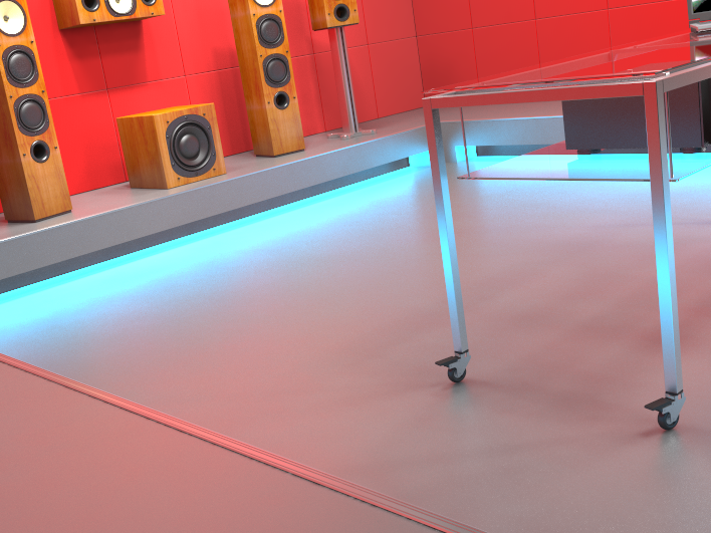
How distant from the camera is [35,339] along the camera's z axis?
3.00 meters

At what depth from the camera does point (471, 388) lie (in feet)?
6.84

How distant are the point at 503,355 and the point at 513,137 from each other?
2.95m

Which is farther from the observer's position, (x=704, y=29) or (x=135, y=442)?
(x=704, y=29)

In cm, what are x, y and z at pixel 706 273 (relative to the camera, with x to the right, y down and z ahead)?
(103, 2, 265)

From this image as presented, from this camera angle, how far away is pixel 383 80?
20.0 ft

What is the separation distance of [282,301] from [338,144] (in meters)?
2.17

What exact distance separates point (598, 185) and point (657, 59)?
2.30m

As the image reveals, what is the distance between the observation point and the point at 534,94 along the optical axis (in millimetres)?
1769

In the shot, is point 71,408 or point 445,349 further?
point 445,349

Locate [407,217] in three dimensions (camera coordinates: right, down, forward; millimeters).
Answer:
(233, -223, 4034)

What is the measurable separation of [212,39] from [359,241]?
202 cm

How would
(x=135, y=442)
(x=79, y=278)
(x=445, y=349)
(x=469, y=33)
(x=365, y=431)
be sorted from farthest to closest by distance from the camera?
(x=469, y=33)
(x=79, y=278)
(x=445, y=349)
(x=365, y=431)
(x=135, y=442)

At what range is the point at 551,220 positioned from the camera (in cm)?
357

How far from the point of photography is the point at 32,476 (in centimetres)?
138

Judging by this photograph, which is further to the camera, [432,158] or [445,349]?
[445,349]

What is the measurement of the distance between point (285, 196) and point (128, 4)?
1.27 m

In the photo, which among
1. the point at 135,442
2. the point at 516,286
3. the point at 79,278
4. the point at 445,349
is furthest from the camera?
the point at 79,278

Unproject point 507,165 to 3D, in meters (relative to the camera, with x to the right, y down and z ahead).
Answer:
(0.36, -0.24, 2.13)

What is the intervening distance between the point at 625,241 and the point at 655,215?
150 cm

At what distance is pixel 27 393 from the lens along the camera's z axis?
174 centimetres

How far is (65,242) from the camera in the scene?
147 inches

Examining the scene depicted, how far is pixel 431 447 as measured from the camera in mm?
1832
